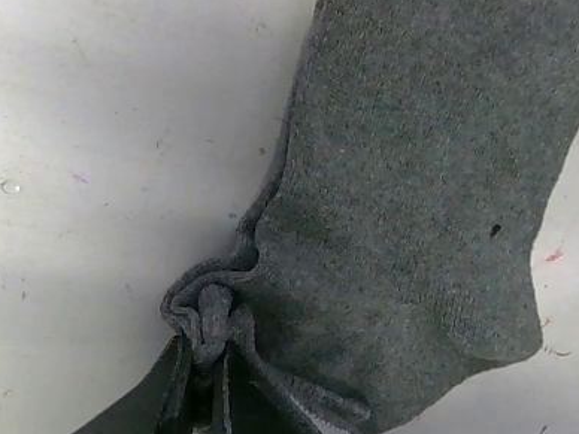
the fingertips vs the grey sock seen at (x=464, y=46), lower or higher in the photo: lower
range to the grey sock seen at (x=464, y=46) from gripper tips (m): 0.099
